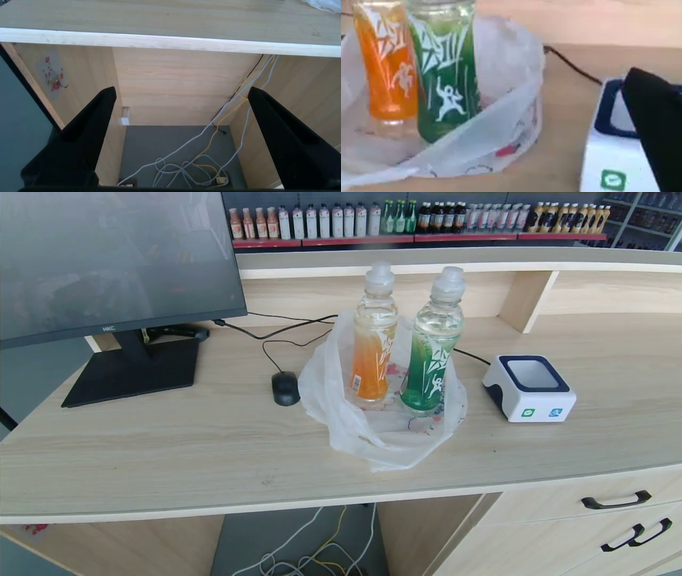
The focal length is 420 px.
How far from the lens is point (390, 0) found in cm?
41.5

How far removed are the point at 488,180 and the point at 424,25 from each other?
15.8 cm

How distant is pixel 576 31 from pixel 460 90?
38.7 cm

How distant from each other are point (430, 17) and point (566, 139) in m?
0.21

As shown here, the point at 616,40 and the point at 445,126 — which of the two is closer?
the point at 445,126

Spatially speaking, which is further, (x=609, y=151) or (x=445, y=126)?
(x=445, y=126)

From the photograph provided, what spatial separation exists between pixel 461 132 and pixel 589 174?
118 mm

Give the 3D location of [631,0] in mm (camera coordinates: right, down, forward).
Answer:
(183, -149, 702)

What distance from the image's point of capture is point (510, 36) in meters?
0.57

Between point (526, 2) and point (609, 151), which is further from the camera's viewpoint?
point (526, 2)

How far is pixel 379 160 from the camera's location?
41.4 cm

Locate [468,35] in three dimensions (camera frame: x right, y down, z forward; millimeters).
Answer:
(-40, -55, 378)

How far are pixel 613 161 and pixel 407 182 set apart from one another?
0.621 feet

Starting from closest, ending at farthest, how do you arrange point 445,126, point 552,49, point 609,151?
1. point 609,151
2. point 445,126
3. point 552,49

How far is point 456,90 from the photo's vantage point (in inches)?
15.58

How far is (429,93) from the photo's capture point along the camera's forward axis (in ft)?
1.30

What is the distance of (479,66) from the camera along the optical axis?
1.890 ft

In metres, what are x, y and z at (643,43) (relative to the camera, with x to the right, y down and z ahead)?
(0.206, -0.085, 0.723)

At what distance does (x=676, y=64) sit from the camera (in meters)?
0.65

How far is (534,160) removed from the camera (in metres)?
0.43

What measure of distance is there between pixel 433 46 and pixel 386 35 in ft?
0.29

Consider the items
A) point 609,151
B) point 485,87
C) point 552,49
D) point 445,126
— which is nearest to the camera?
point 609,151

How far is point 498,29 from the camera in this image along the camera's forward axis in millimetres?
586
